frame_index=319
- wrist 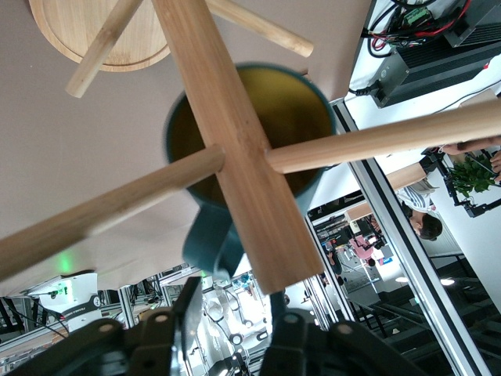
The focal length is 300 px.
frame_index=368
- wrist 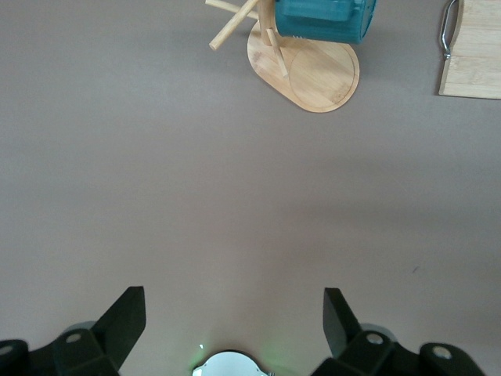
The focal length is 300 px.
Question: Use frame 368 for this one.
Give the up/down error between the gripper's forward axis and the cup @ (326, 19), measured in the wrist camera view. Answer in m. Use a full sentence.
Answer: According to the wrist camera, the cup @ (326, 19) sits relative to the claw's center line at 0.227 m up.

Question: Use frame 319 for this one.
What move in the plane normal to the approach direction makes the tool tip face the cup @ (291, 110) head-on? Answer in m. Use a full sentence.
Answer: The horizontal and vertical correction to target the cup @ (291, 110) is 0.030 m to the right and 0.104 m up.

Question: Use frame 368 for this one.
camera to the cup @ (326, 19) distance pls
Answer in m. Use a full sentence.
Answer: The cup @ (326, 19) is at a depth of 0.314 m.

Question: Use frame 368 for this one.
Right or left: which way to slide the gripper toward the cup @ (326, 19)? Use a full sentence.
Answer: To bring the tool in line with the cup @ (326, 19), nudge it right.

